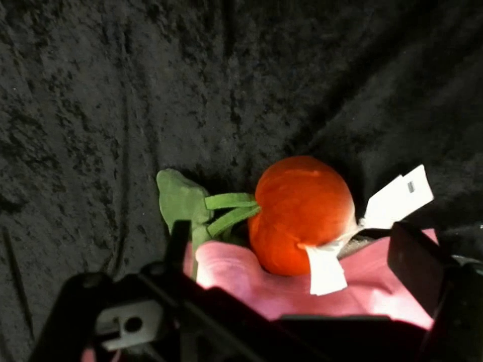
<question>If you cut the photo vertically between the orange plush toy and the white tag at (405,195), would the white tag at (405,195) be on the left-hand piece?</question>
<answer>no</answer>
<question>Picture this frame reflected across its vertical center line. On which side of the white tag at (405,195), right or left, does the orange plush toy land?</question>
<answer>right</answer>
